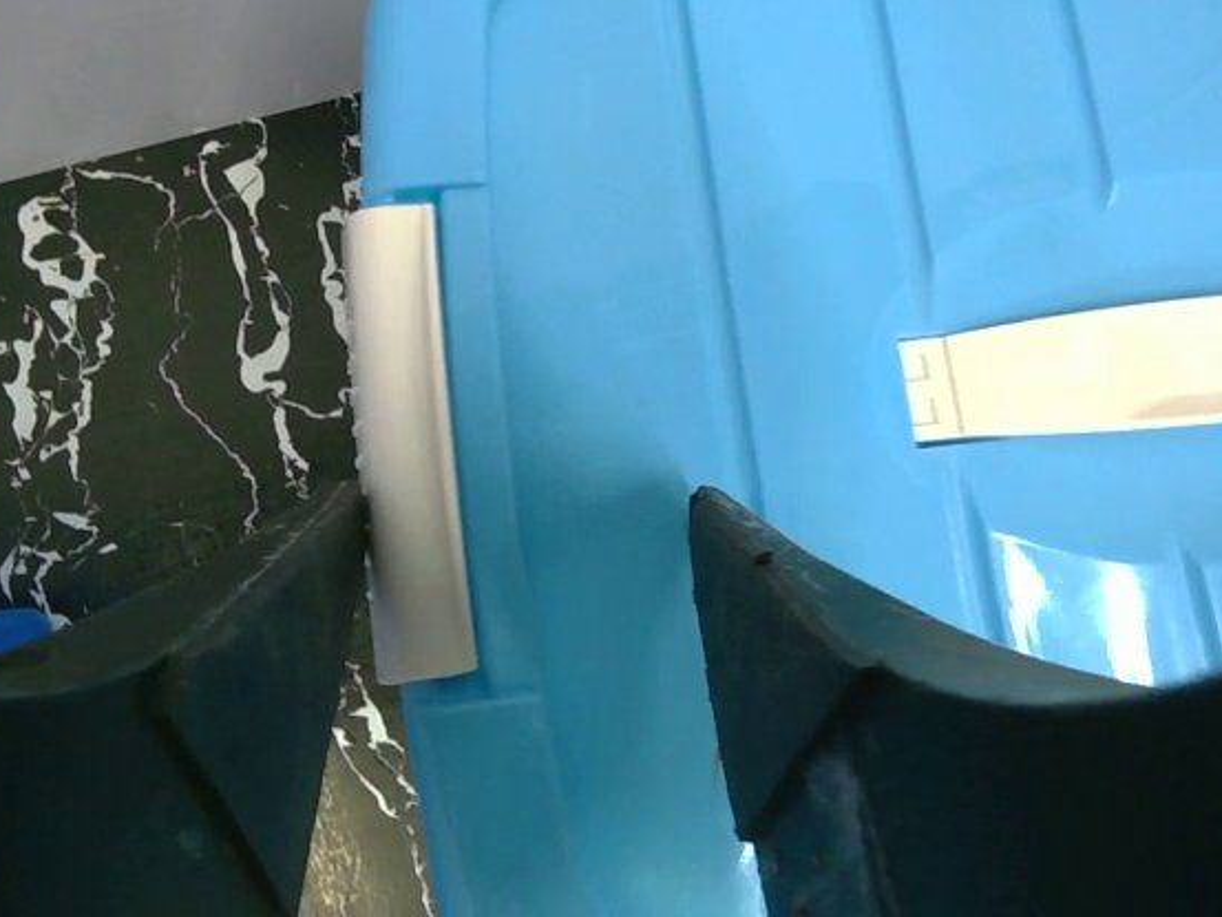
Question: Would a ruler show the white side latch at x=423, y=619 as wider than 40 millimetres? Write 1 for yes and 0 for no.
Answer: 0

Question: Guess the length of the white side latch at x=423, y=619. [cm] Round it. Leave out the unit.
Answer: 8

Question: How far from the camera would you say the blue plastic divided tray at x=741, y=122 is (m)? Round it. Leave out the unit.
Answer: 0.17

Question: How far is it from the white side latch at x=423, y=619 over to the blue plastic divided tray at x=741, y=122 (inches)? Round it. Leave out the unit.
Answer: 4

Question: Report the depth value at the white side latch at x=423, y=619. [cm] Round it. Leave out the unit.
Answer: 14

